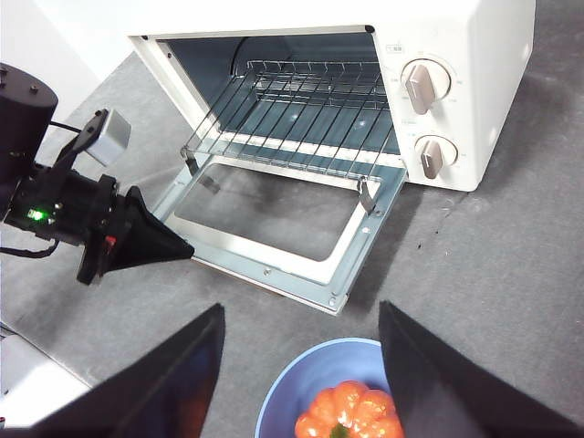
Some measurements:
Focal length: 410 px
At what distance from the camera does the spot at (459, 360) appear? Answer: 8.5 cm.
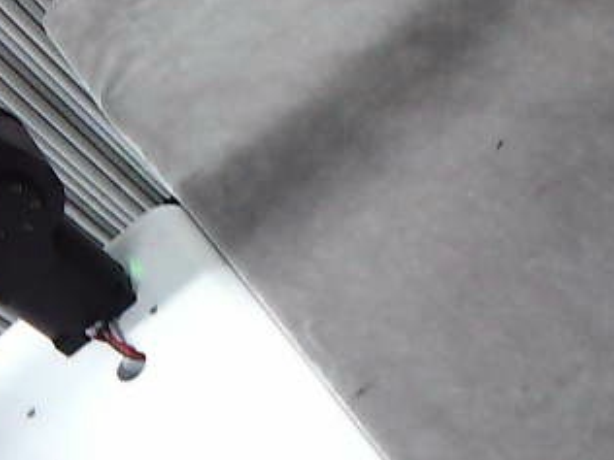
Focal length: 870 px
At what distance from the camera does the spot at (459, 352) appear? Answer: 41.6 cm.
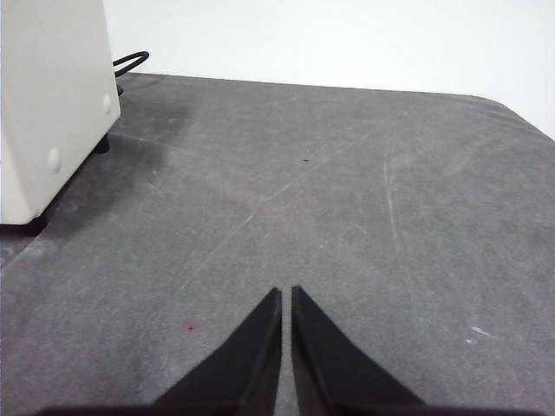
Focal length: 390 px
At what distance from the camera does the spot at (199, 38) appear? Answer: 64.2 cm.
